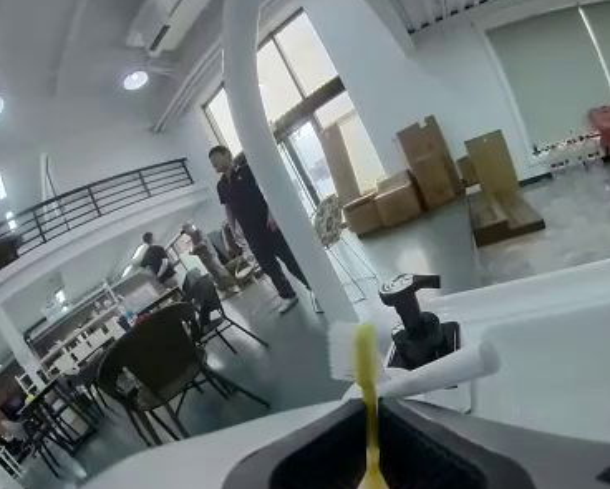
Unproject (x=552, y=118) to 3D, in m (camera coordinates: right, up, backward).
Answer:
(3.568, 2.108, -2.449)

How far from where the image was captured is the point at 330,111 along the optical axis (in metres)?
4.290

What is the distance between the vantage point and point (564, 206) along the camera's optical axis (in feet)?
5.798

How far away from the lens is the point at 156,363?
0.880 meters

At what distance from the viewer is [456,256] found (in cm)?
185.9

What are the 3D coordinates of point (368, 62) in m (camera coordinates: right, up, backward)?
(0.865, 2.956, -3.511)

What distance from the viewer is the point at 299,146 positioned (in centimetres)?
481.8

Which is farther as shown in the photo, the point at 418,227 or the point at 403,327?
the point at 418,227

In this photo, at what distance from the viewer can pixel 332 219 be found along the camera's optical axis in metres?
1.706

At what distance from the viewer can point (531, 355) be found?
18.2 cm

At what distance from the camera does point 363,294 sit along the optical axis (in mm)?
1953

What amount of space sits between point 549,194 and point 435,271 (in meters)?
2.199

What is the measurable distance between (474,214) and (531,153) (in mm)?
1887

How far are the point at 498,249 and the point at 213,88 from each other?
592.5cm

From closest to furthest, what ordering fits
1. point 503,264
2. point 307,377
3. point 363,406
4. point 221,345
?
point 363,406 < point 307,377 < point 503,264 < point 221,345

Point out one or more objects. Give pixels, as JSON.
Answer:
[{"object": "toothbrush", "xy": [367, 421]}]

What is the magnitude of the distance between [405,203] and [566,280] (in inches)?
134.88

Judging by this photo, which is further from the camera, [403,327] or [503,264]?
[503,264]
